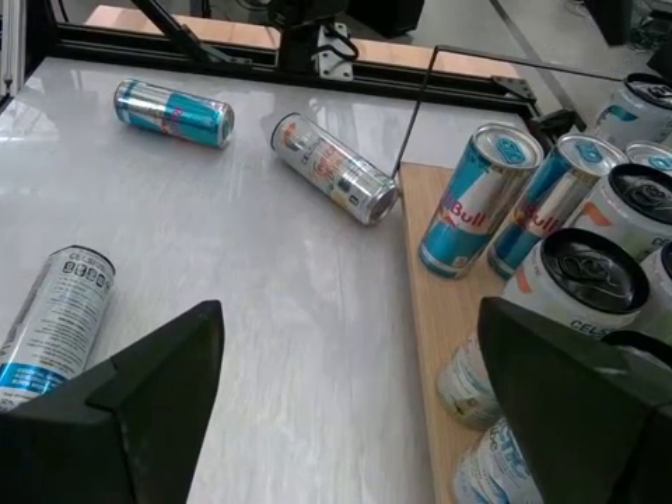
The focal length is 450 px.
If we keep only the pixel columns to the left of the blue Red Bull can located at 500,160's center, is the white can located at 640,209's center kept? No.
If a robot misplaced the white can located at 640,209 onto the blue Red Bull can located at 500,160's location, which direction in the image fixes it, left or right? Right.
